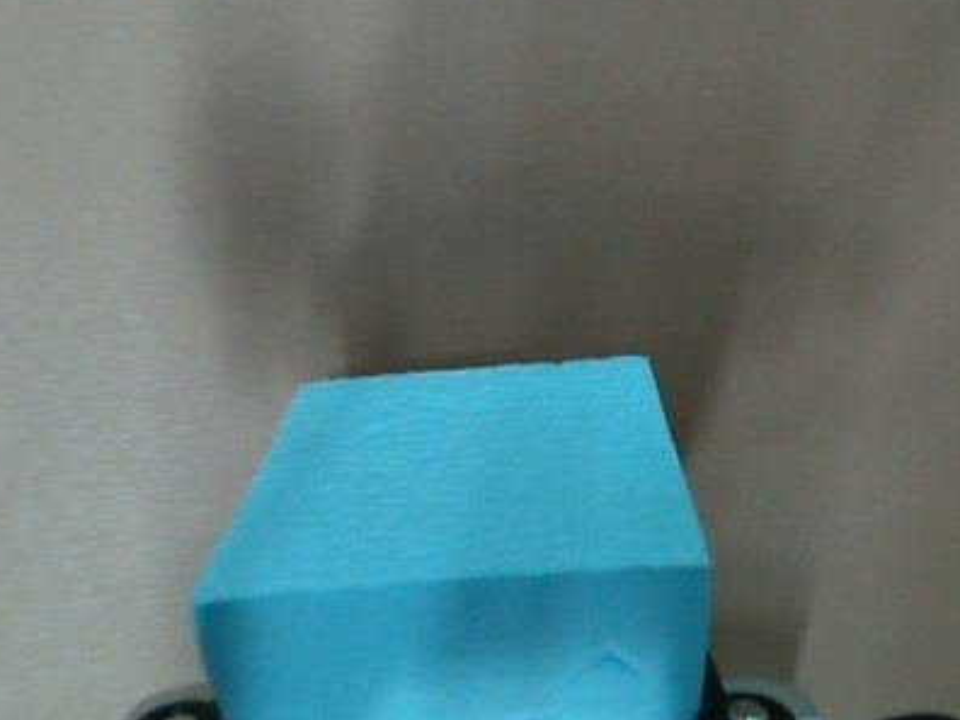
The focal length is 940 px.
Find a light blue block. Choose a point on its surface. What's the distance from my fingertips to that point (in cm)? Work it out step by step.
Where the fingertips would meet: at (486, 621), depth ≈ 16.4 cm
Light blue block: at (454, 592), depth ≈ 10.4 cm
Forward = object depth - fingertip depth = 10.4 - 16.4 = -6.0 cm
Right of the fingertips ≈ 0.0 cm
Down from the fingertips ≈ -2.5 cm
Total distance = √(forward² + right² + down²) = √((-6.0)² + 0.0² + (-2.5)²) = 6.5 cm
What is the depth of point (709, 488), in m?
0.19
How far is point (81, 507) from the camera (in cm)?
17.2
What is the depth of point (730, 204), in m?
0.18
